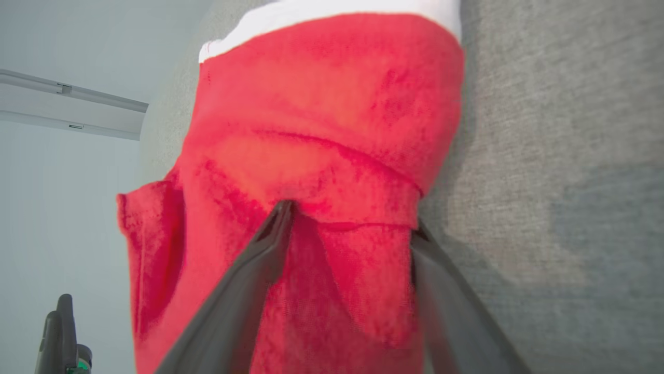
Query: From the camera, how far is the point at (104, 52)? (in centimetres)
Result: I'd estimate 63.6 cm.
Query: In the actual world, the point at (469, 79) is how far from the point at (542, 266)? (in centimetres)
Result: Approximately 6.6 cm.
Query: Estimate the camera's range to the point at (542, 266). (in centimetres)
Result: That's 7.5 cm.
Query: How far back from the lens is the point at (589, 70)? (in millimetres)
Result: 70 mm, roughly.
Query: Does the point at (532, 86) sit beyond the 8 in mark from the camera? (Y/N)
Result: N
